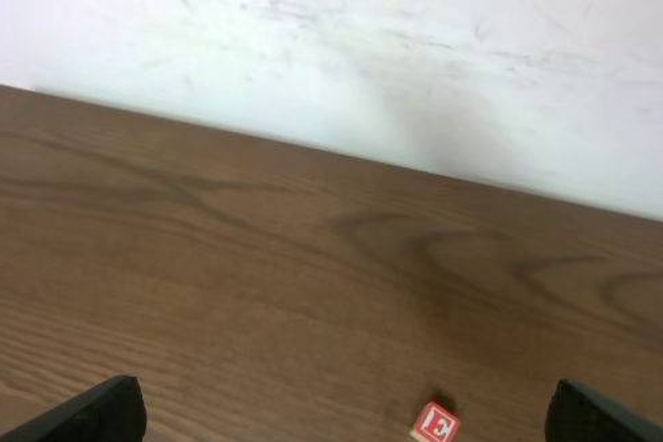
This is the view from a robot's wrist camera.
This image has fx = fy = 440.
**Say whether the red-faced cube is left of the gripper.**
No

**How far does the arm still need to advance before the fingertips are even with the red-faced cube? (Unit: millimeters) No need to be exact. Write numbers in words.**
One hundred ninety-nine millimetres

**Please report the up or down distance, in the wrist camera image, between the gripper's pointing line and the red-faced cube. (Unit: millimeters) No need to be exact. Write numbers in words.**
Two hundred thirty-three millimetres down

